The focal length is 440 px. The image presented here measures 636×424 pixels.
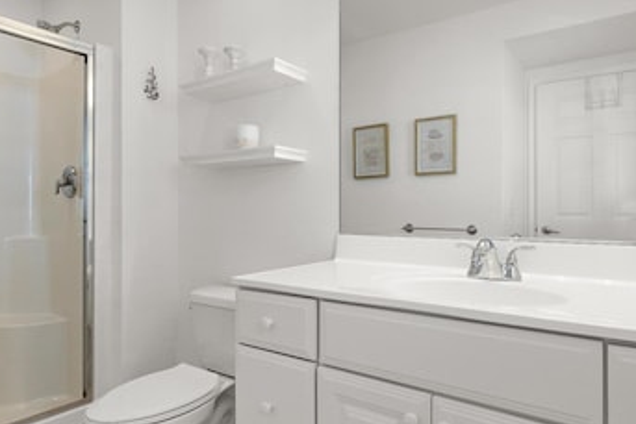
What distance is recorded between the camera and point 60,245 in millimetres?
2180

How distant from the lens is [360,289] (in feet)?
3.61

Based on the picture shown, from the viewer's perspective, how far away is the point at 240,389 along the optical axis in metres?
1.28

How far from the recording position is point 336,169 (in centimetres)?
179

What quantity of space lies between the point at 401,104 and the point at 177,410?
4.37ft

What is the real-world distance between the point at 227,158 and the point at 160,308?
3.10 ft

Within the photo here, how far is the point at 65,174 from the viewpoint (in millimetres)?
2183

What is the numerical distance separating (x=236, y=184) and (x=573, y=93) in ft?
4.76

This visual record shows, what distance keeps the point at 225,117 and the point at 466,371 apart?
1732mm

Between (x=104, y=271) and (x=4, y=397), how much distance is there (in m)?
0.67

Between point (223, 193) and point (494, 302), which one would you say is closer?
point (494, 302)

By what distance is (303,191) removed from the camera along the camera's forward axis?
6.24ft

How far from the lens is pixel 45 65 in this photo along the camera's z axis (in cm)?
215

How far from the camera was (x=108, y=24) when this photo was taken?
228 cm

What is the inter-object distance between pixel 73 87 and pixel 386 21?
156 centimetres

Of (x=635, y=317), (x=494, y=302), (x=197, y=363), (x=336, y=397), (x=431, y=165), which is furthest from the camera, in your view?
(x=197, y=363)

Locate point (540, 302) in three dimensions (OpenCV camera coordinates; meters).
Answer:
(0.59, 0.24, 1.16)

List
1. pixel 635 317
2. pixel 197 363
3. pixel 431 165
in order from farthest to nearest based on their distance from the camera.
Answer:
pixel 197 363, pixel 431 165, pixel 635 317

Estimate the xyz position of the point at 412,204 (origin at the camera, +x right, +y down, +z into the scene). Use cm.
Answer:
(34, -3, 160)

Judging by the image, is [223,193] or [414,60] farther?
[223,193]

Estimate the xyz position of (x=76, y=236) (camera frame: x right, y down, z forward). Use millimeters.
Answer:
(-1176, 120, 2183)

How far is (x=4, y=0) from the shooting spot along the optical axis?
2.69m

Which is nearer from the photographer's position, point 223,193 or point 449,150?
point 449,150
